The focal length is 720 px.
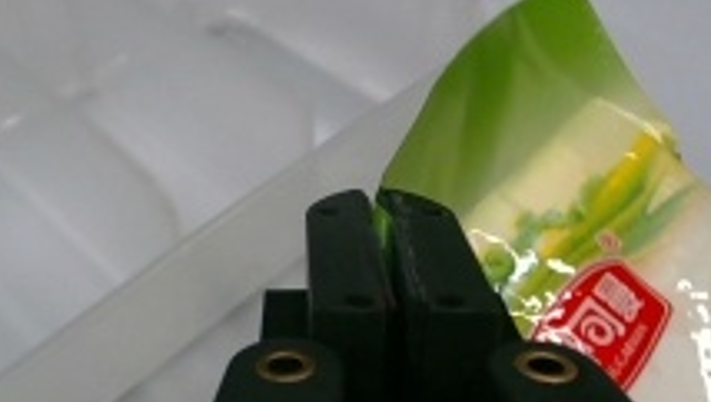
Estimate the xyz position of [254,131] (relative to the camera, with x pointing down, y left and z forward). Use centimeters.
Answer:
(-2.1, 3.1, 21.5)

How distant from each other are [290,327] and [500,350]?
0.027 m

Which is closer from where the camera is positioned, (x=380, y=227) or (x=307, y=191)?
(x=380, y=227)

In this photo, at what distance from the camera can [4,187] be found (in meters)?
0.246

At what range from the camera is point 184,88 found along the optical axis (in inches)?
9.22

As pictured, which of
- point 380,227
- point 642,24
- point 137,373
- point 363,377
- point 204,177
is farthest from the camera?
point 642,24

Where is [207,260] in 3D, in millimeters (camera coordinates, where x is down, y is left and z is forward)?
(15, 37, 180)

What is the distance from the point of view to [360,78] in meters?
0.295

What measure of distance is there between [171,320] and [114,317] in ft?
0.084

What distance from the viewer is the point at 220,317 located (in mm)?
213

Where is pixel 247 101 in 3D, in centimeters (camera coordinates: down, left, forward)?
(-2.9, 3.1, 20.8)

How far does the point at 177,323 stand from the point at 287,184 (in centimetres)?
4.8

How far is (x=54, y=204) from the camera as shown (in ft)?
0.792

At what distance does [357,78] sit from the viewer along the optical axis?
0.970ft

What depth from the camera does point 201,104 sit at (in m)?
0.231

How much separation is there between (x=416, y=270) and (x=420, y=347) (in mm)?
11

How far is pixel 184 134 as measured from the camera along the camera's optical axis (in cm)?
25.3

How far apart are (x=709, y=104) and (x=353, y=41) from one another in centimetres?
15.1

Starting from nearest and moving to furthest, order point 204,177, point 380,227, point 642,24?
point 380,227 → point 204,177 → point 642,24

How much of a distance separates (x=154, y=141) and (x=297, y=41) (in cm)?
8.1

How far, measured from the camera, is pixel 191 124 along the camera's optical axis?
246 millimetres

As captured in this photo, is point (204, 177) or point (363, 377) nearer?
point (363, 377)

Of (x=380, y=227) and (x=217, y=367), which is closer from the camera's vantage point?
(x=380, y=227)
